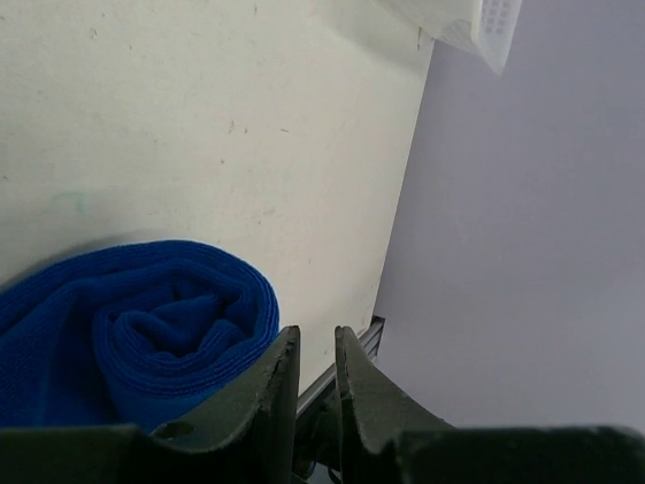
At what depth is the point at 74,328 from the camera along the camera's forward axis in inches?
6.77

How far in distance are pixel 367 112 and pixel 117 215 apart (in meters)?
0.316

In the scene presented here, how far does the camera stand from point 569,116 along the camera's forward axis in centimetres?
62.5

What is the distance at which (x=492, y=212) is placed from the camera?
0.686 metres

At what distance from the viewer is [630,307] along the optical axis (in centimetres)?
62.5

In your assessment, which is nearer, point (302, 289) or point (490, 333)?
point (302, 289)

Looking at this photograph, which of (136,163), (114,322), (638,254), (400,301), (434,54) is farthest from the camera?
(400,301)

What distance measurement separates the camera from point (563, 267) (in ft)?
2.150

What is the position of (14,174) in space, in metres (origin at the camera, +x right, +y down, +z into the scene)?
(-0.105, -0.023, 0.157)

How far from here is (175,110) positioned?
0.218 metres

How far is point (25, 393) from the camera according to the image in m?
0.157

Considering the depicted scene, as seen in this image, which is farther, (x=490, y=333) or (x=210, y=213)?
(x=490, y=333)

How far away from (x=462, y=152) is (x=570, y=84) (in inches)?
6.80

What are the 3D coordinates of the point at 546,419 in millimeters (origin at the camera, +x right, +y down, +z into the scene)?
(362, 286, 694)

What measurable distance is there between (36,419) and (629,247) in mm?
710

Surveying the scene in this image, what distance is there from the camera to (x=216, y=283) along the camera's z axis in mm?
188

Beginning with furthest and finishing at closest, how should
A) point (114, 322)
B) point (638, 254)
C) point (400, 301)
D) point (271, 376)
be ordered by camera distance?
point (400, 301) → point (638, 254) → point (114, 322) → point (271, 376)

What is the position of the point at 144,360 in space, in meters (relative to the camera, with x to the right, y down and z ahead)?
(-0.064, 0.043, 0.162)

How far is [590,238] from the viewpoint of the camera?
25.03 inches

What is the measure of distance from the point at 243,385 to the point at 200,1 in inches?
7.55

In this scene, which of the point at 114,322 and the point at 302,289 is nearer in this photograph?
the point at 114,322

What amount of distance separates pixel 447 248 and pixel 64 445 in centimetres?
72.5

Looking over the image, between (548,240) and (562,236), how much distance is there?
0.066ft
